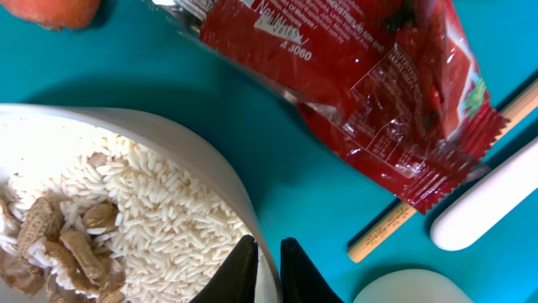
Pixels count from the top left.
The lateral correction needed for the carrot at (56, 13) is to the left.
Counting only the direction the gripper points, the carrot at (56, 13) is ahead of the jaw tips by 0.4 in.
